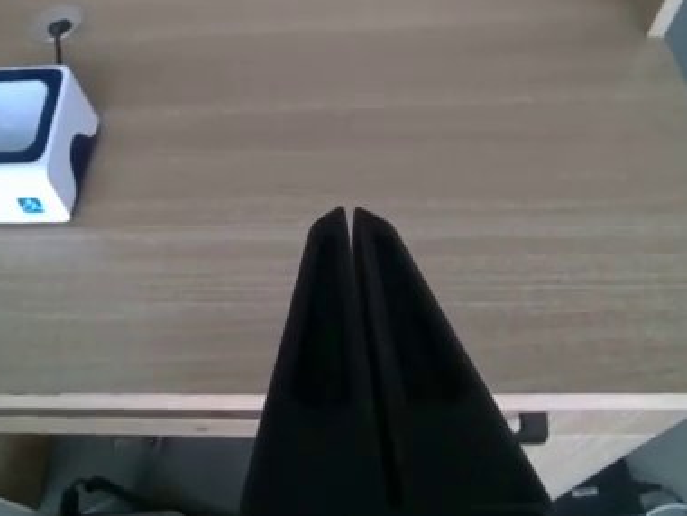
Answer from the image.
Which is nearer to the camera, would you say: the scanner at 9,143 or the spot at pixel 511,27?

The scanner at 9,143

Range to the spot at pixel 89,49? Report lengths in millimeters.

About 559 mm

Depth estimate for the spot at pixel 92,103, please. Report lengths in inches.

About 20.5 in

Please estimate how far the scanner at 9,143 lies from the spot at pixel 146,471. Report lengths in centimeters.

About 76.7 cm

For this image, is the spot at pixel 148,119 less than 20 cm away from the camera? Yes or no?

No

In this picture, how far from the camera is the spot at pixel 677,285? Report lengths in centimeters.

About 42.7 cm

